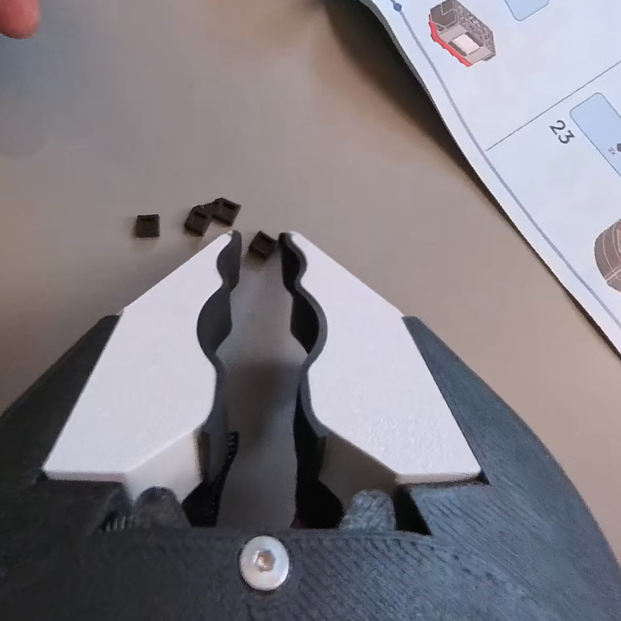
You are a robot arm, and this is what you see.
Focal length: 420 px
* **camera proximity point (x=379, y=356) vs the desk at (x=144, y=113):** point (x=379, y=356)
* **point (x=253, y=170) distance from lens (cm):** 15.6
* **depth offset point (x=33, y=196) relative to point (x=155, y=405) (cm):** 7.1
